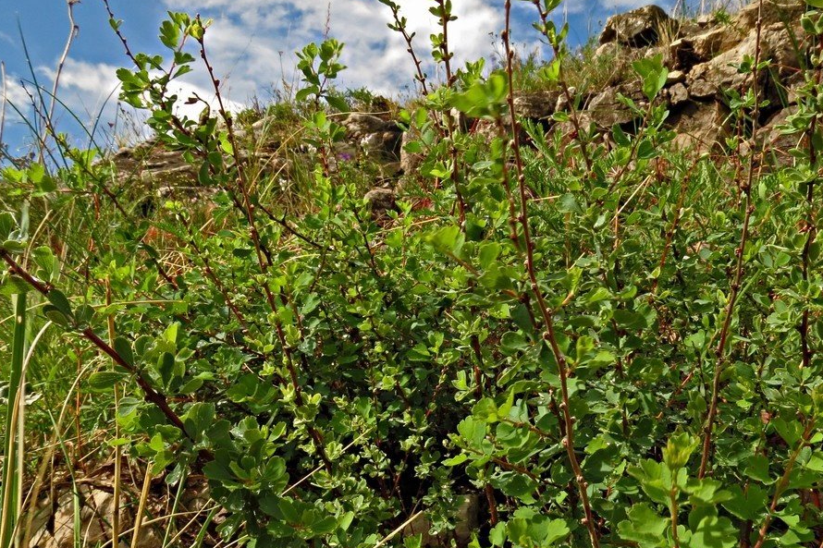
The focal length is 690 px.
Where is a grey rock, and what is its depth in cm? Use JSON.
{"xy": [733, 56], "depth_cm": 317.0}
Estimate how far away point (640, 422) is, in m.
0.83
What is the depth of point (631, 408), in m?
0.82
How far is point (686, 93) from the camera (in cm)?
323.7
